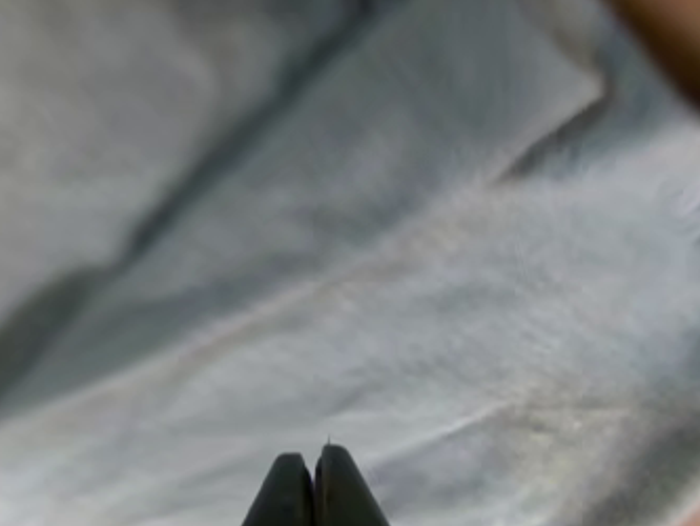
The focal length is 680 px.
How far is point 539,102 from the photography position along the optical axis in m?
0.121

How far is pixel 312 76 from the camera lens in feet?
0.415

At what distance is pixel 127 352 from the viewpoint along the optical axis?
0.166m

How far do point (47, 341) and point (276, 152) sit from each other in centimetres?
8.2

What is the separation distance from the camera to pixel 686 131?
0.401 feet

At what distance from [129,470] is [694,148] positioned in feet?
0.517

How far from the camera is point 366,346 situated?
0.154 meters

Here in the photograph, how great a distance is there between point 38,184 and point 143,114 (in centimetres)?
3.2

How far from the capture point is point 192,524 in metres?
0.194

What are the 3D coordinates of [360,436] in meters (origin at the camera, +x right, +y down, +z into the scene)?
(0.002, 0.042, 0.168)

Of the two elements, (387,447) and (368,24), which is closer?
(368,24)

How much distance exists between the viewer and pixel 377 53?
0.123 metres

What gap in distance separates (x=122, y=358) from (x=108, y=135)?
5.9 centimetres

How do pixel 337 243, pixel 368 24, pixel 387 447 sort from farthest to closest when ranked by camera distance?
pixel 387 447 > pixel 337 243 > pixel 368 24

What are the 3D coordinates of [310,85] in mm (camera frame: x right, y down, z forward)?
(-8, -33, 127)

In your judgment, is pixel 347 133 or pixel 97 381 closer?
pixel 347 133

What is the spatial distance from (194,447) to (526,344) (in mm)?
90

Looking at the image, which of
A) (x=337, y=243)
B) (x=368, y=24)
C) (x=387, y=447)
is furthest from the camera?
(x=387, y=447)

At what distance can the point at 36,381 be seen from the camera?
0.176 metres

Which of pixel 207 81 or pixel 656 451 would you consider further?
pixel 656 451

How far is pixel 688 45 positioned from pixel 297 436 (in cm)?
11.9

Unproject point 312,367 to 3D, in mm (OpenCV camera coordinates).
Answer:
(-9, 24, 159)

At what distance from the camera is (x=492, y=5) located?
0.378ft
